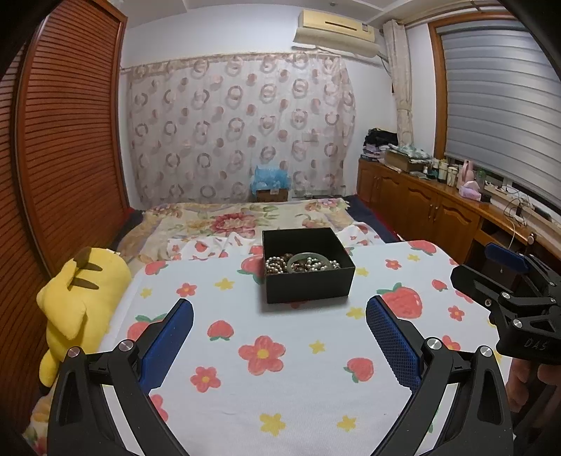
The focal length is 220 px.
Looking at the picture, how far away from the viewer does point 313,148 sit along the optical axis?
6.680ft

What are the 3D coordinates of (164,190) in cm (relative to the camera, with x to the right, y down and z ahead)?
(-119.5, -49.5, 195.6)

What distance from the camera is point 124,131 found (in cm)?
155.5

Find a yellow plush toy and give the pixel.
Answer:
(81, 302)

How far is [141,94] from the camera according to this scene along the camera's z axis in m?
1.43

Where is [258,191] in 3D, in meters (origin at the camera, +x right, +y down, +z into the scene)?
(-0.202, -0.440, 1.969)

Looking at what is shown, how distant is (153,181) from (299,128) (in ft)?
5.17

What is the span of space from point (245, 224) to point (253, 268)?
0.84 meters

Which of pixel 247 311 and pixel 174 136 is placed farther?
pixel 174 136

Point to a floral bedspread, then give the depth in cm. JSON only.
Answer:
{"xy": [245, 218], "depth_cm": 126.8}

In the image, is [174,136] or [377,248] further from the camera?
[174,136]

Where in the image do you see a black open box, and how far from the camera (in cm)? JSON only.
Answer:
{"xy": [309, 281], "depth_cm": 29.3}

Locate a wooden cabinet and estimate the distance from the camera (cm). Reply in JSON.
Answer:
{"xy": [441, 208], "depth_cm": 118.2}

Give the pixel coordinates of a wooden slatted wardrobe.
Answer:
(70, 133)

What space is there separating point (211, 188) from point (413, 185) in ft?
6.10

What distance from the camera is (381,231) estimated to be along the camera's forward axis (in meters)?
1.10

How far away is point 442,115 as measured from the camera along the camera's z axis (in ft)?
4.26

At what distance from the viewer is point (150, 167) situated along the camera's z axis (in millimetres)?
1810

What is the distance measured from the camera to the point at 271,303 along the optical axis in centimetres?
30.9

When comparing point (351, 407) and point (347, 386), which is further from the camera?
point (347, 386)

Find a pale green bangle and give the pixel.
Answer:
[309, 260]

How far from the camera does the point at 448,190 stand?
1.16 m

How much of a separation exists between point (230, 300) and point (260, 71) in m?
2.12
